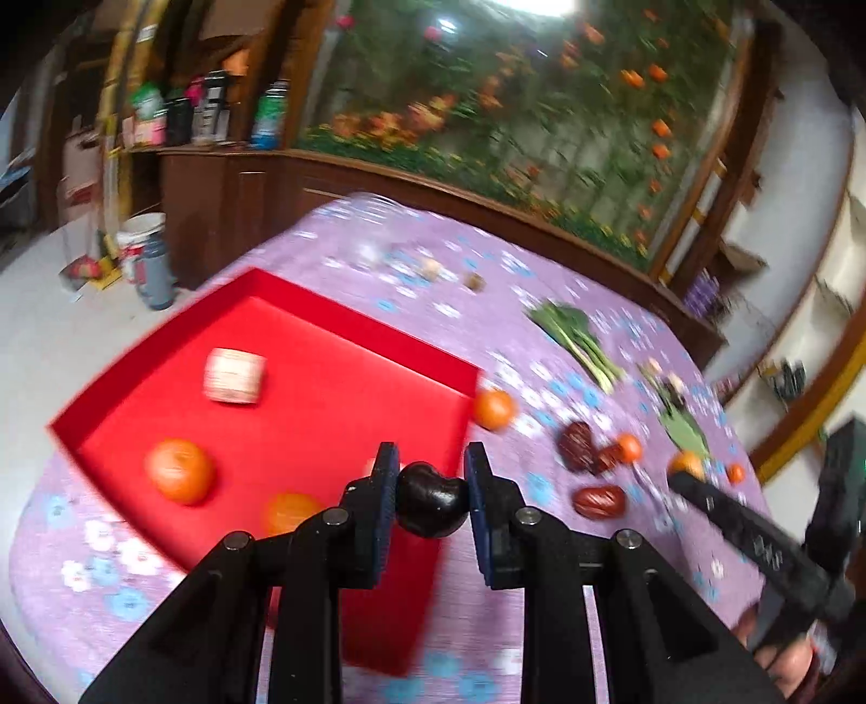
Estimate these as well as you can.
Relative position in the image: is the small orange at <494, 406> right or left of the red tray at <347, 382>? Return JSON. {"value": "right"}
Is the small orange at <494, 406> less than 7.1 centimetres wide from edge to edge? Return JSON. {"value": true}
